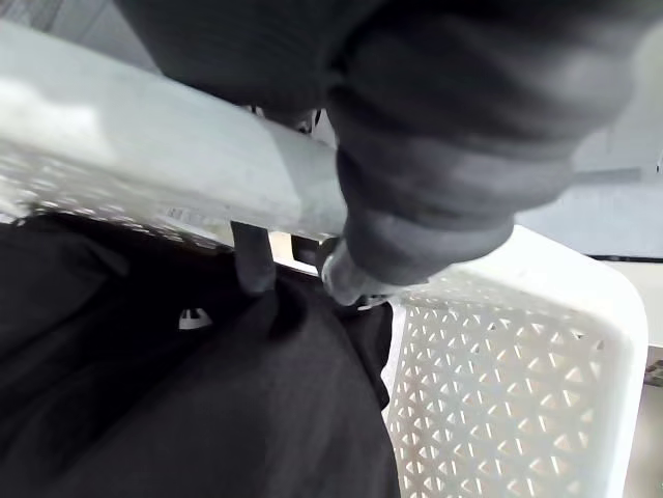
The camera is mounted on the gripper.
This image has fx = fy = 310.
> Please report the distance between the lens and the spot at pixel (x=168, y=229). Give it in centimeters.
15.3
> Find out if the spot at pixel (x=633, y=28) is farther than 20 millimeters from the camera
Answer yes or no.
Yes.
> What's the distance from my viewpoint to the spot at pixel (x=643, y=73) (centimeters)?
27.0
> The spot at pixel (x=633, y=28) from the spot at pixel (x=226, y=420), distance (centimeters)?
14.1
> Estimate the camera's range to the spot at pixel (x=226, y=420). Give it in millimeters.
115
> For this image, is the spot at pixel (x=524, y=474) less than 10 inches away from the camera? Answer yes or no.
Yes.
